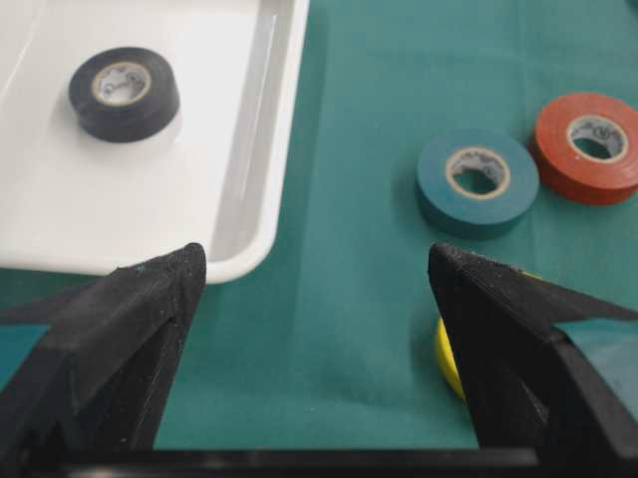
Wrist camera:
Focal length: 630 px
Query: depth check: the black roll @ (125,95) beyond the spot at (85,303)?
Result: yes
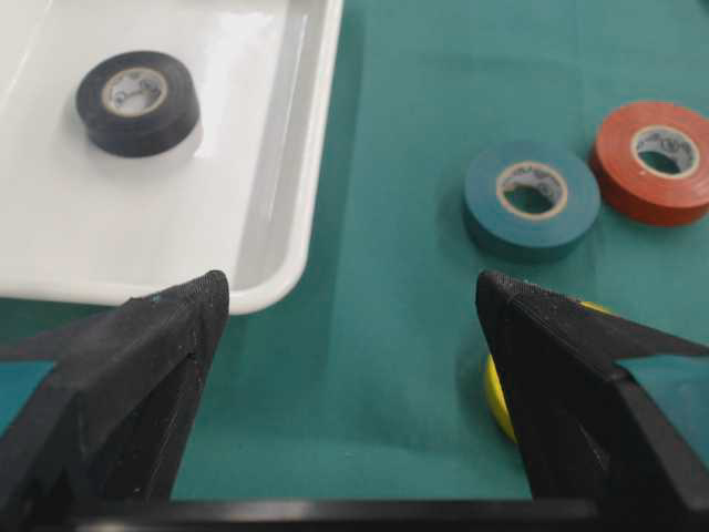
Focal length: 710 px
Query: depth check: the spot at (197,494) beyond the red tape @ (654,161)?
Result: no
